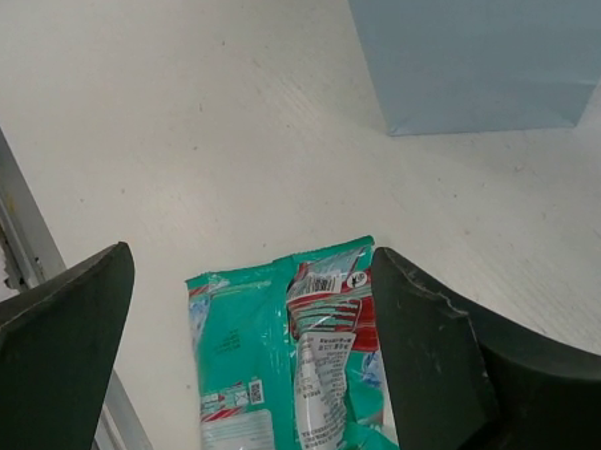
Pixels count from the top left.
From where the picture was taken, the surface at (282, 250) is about 0.343 m away.
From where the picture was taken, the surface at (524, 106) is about 0.293 m away.
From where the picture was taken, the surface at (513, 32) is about 0.230 m away.
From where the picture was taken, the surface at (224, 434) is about 0.294 m away.
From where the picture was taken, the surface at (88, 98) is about 0.428 m away.
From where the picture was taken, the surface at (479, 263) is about 0.307 m away.
